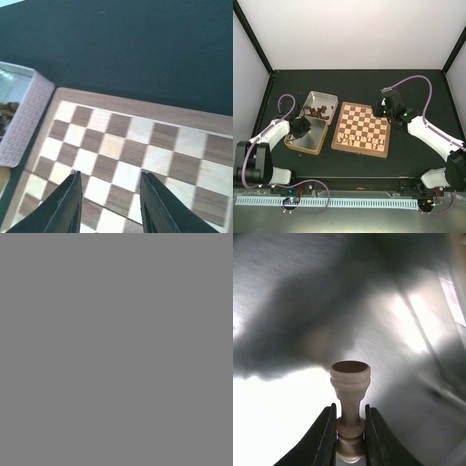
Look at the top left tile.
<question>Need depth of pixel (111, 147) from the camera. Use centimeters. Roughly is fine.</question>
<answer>Roughly 25 cm from the viewpoint.</answer>
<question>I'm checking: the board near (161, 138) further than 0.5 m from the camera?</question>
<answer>No</answer>
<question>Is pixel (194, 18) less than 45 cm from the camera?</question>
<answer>Yes</answer>
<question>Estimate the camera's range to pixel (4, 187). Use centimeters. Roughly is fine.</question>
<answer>31 cm, roughly.</answer>
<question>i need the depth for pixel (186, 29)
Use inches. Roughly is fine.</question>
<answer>About 12 in from the camera.</answer>
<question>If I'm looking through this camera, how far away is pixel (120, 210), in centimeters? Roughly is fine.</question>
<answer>It's about 22 cm away.</answer>
